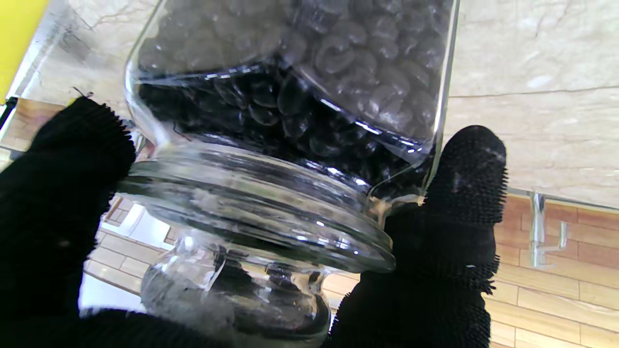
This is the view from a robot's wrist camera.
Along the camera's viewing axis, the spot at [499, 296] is 0.374 m out.
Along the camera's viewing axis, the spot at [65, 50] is 0.296 m out.
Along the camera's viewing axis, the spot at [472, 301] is 0.081 m out.
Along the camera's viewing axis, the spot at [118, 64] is 0.294 m out.
